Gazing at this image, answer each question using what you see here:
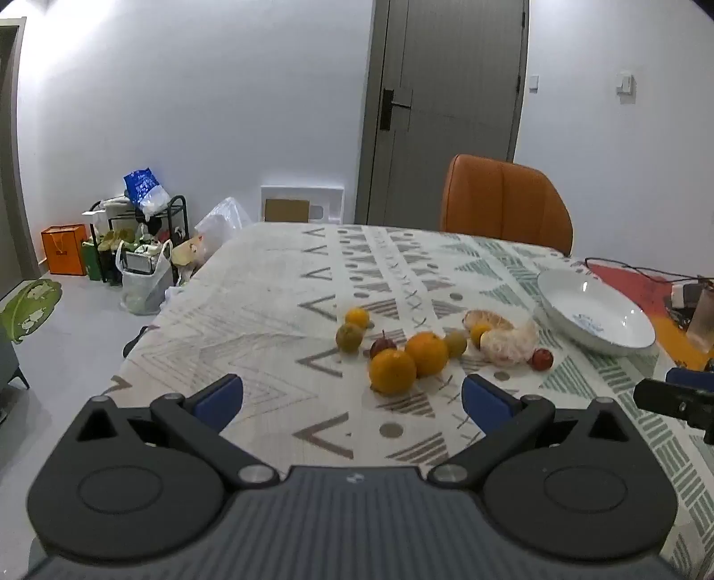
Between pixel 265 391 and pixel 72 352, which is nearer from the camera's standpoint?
pixel 265 391

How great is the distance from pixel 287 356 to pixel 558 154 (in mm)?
1596

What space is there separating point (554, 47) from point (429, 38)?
67.2 cm

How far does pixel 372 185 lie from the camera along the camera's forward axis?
1755mm

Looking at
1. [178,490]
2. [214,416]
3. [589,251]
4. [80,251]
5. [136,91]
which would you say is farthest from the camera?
[80,251]

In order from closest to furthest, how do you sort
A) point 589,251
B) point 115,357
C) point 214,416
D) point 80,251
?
1. point 214,416
2. point 589,251
3. point 115,357
4. point 80,251

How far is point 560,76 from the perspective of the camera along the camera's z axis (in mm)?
1104

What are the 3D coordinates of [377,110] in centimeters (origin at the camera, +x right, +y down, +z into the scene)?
(12.3, -98.5, 154.7)

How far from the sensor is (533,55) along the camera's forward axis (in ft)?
4.186

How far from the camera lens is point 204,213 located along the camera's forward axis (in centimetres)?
176.1

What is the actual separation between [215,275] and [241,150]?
1.478 metres

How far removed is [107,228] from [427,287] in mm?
2086

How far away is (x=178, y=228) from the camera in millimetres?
1757

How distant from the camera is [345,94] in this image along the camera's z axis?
149.9 cm

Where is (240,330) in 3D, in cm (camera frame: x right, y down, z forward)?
(-11.7, 3.4, 32.6)

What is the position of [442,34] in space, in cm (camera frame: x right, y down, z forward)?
(47.1, -141.7, 131.8)

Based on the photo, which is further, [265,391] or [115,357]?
[115,357]

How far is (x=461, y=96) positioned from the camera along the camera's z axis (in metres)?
1.504

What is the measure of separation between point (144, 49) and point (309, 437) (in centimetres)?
216.4

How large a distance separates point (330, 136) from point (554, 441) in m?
1.784

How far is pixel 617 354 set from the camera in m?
0.313

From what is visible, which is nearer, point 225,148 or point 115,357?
point 115,357

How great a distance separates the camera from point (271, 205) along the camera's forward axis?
5.664 feet
